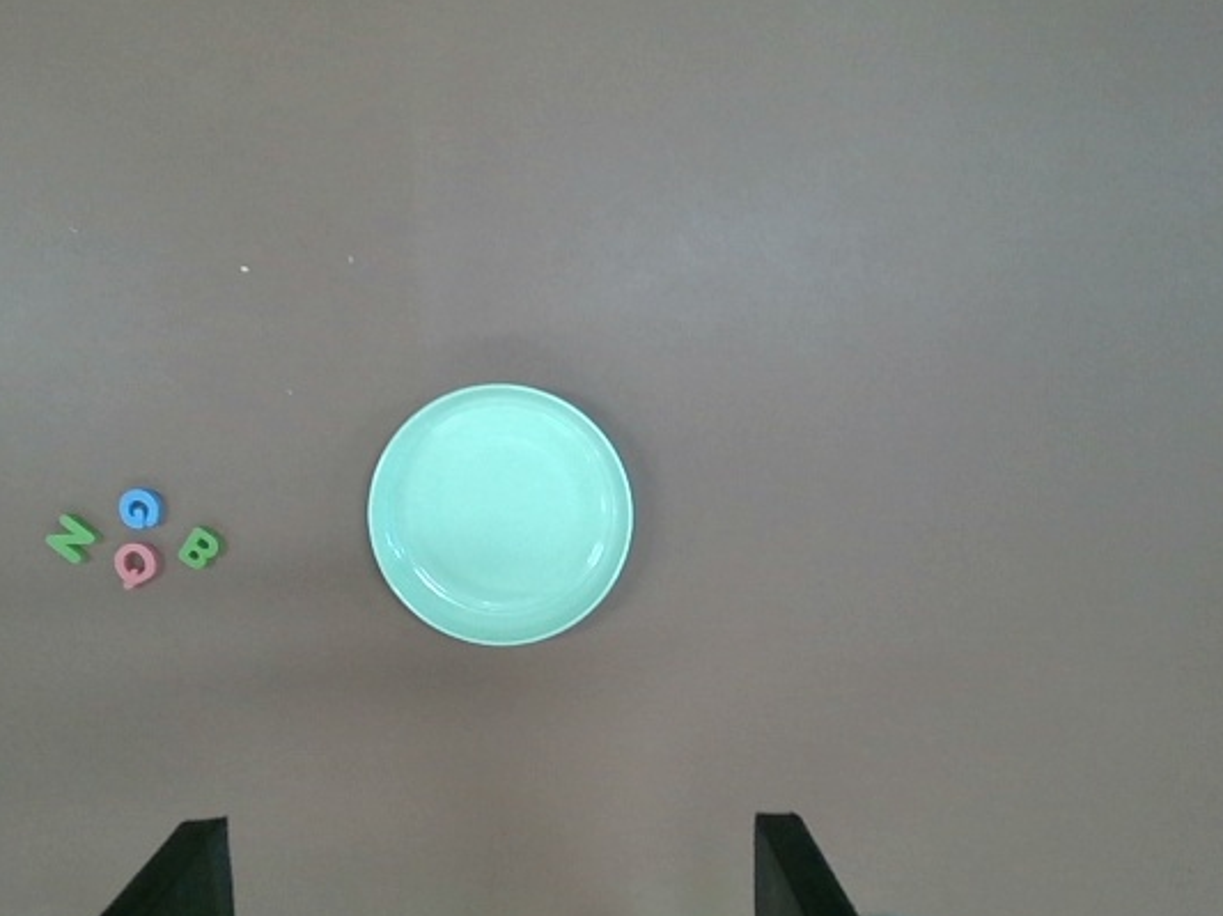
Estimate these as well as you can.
Prompt: The green plate — how wide is it in reality?
Options: 49.4 inches | 14.5 inches | 7.9 inches | 26.7 inches
Response: 7.9 inches

